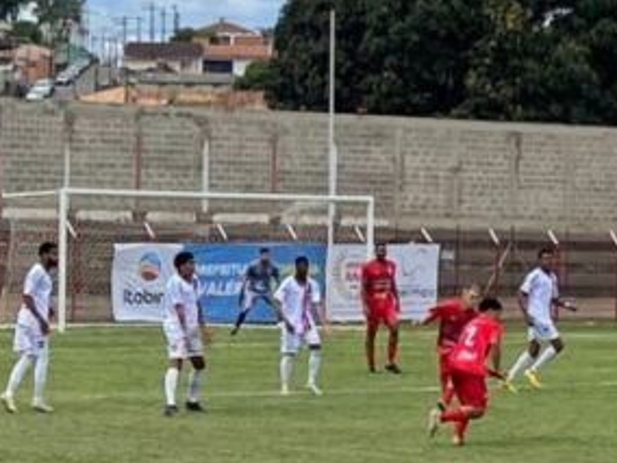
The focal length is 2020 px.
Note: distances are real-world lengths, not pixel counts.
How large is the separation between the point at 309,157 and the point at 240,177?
2.69 metres

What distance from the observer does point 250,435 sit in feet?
68.1

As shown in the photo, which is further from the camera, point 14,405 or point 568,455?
point 14,405

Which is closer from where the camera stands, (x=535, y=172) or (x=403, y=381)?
(x=403, y=381)

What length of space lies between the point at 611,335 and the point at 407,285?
6.39 metres

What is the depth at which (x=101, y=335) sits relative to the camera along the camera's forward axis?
135ft

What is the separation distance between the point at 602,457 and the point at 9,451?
18.2 ft

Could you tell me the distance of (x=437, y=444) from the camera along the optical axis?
2020 centimetres

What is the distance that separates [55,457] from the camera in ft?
59.0

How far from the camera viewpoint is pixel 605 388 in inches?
1133

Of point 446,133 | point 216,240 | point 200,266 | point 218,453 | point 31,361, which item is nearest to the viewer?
point 218,453

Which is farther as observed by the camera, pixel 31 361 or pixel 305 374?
pixel 305 374

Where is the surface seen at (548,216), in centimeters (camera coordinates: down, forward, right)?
(-55, 7413, 870)

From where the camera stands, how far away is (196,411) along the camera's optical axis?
23.5 metres

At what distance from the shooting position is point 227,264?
46556 mm

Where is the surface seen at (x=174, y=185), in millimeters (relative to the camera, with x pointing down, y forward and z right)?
(-1519, 67219, -4440)

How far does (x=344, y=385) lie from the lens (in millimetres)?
28766

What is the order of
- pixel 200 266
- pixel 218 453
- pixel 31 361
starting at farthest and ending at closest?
pixel 200 266, pixel 31 361, pixel 218 453

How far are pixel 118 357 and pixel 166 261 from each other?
11.8 metres

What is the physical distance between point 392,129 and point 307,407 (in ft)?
153

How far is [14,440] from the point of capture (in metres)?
19.6

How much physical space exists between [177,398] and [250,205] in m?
40.1

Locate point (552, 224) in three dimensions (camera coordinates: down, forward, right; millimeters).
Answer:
(-230, 73817, 8823)
